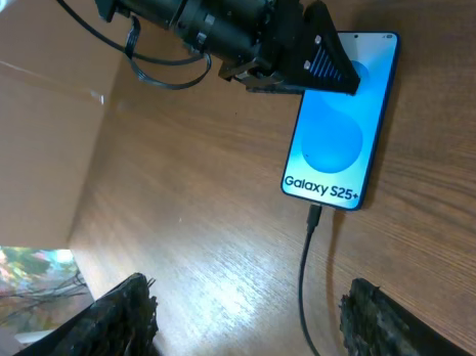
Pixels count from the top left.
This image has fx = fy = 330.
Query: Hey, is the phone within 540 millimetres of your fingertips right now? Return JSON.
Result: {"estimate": true}
